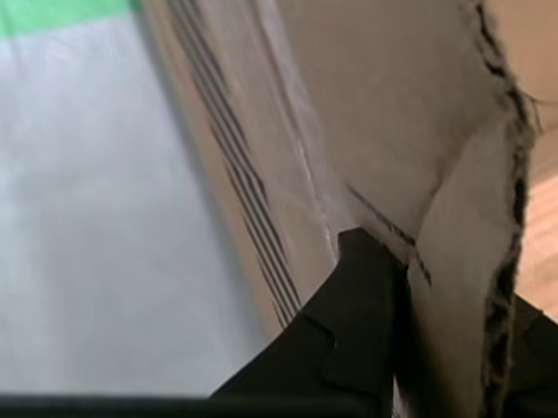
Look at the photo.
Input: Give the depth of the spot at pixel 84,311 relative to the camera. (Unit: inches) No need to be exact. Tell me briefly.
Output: About 8 inches from the camera.
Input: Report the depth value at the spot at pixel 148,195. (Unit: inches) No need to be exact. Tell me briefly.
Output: Roughly 8 inches.
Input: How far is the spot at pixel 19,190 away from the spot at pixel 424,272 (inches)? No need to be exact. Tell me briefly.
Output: Roughly 6 inches in a straight line.
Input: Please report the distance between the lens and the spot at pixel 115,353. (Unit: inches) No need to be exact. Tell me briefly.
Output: Maybe 9 inches.
